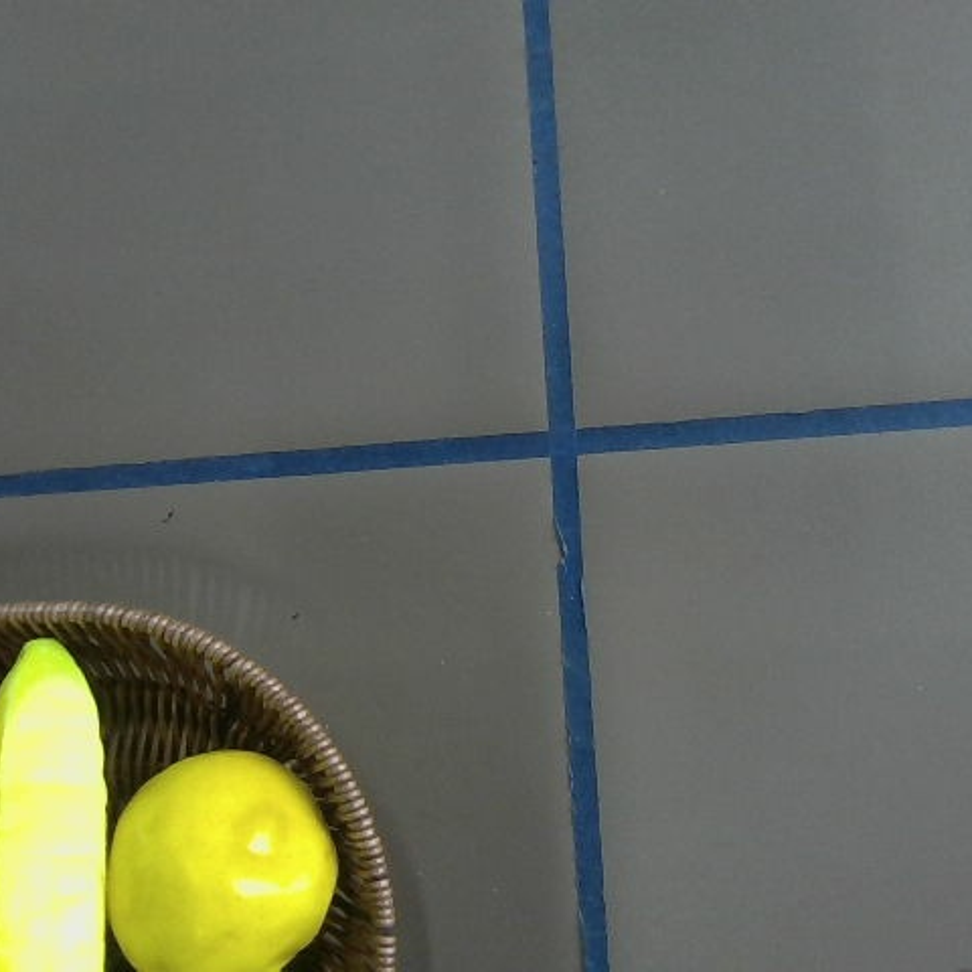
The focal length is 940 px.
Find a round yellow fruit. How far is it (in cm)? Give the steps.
Position in the image: (221, 859)
Opposite edges: (110, 860), (337, 860)
Size in pixels = 337 - 110 = 227 px
Real size ≈ 7.0 cm
Depth = focal length × real size / size in pixels = 940 × 7.0 / 227 = 29.0 cm
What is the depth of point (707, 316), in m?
0.350
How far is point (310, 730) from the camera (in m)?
0.315
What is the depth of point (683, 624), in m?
0.348
